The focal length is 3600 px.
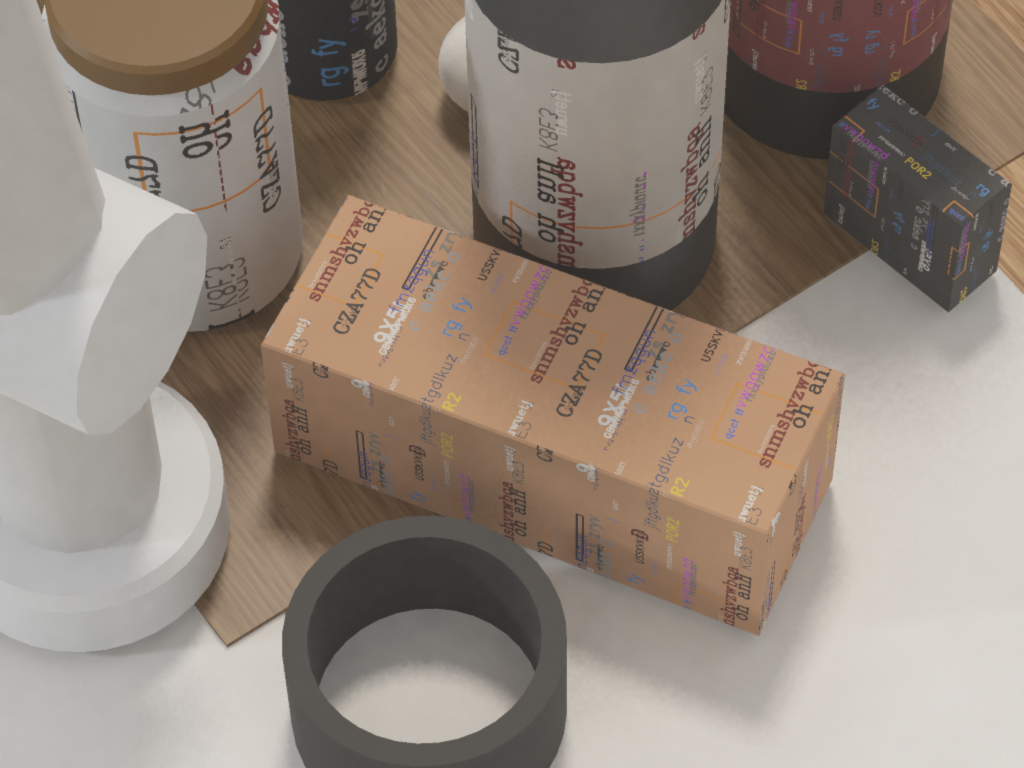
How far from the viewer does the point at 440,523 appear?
1187mm

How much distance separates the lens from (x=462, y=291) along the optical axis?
1210mm

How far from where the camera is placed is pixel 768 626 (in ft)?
4.001

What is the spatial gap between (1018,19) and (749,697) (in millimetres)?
1392

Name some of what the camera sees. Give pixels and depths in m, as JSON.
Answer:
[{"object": "box", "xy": [916, 198], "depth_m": 1.252}]

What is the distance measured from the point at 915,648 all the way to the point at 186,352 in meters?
0.279

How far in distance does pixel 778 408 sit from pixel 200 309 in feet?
0.711

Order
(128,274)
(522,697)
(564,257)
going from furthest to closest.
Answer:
(564,257)
(522,697)
(128,274)

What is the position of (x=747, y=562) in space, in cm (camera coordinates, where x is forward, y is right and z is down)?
(117.8, 7.7, 5.8)

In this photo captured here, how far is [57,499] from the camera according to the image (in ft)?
3.827

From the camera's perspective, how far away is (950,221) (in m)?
1.244

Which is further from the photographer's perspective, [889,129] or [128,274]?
[889,129]

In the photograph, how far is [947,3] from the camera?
1.286 metres

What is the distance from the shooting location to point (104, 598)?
1188 mm

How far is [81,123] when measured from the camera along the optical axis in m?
1.191

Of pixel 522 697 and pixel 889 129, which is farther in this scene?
pixel 889 129

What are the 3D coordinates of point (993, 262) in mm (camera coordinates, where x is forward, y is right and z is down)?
(1286, 172, -43)

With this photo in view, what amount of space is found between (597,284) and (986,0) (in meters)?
1.375
